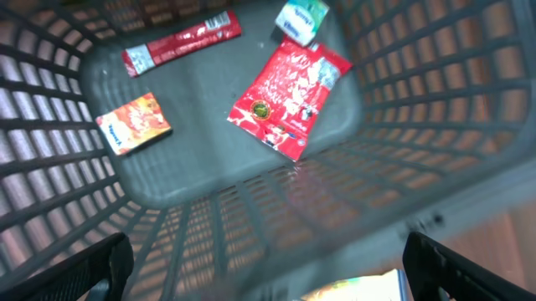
If a pan meant to centre the orange carton at (135, 122) went the right way but far too far, which edge of the view would the orange carton at (135, 122) drift toward, left or right?
Right
Which word should not go in the gap of 'in real life, the red packet at (278, 107) is ___ than the orange carton at (135, 122)', bigger or smaller?
Smaller
Does the orange carton at (135, 122) fall inside the left half of the frame?
Yes
